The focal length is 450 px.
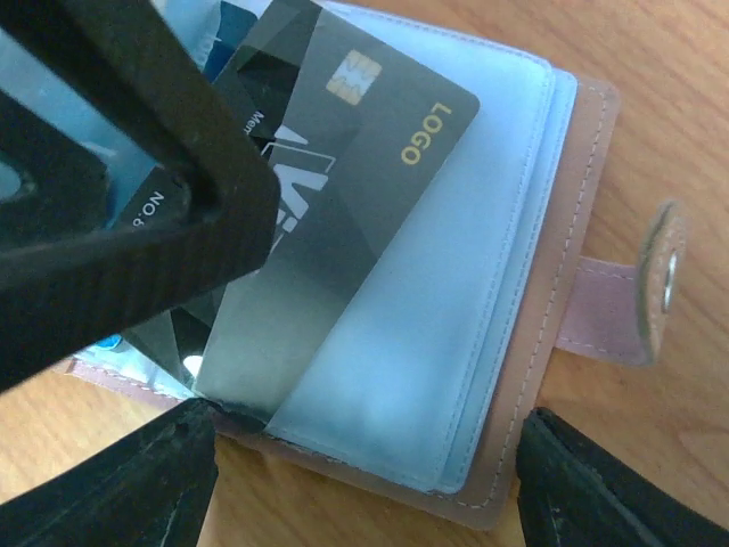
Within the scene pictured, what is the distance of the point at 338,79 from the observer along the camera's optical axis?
0.318 ft

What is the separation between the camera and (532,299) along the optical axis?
3.99 inches

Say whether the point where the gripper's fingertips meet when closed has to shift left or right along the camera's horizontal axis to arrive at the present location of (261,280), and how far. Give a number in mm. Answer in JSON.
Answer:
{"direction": "left", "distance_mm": 23}

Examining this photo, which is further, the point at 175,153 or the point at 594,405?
the point at 594,405

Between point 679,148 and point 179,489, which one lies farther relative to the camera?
point 679,148

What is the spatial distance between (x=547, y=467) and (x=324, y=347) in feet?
0.154

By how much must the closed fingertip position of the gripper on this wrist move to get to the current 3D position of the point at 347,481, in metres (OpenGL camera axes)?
(-0.005, -0.013, -0.001)

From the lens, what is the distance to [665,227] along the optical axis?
10.2 centimetres

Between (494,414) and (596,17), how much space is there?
0.100 meters

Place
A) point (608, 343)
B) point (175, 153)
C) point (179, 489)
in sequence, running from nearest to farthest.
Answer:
point (175, 153) < point (179, 489) < point (608, 343)

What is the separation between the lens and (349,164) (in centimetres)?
9.4

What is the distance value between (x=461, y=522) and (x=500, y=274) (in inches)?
2.13

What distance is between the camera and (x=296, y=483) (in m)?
0.098

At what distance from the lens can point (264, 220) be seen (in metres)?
0.068

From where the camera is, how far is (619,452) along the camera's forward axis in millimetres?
96

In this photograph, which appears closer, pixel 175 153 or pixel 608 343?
pixel 175 153

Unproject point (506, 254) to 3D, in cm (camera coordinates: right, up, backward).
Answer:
(3.0, 0.3, -9.3)

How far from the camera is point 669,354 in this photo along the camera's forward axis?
0.098 metres

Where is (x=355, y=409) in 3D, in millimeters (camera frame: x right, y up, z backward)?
(-2, -28, -90)

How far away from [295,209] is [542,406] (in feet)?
0.227

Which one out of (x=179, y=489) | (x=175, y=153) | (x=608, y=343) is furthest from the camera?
(x=608, y=343)

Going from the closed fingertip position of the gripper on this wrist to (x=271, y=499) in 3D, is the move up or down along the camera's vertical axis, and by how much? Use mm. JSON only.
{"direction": "down", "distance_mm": 18}

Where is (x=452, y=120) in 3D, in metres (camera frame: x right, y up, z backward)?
(0.019, 0.032, -0.095)

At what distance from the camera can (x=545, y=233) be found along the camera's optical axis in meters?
0.103

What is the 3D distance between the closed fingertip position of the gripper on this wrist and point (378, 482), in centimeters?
1.3

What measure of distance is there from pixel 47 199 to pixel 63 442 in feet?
0.182

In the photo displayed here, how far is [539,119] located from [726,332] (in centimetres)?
6.3
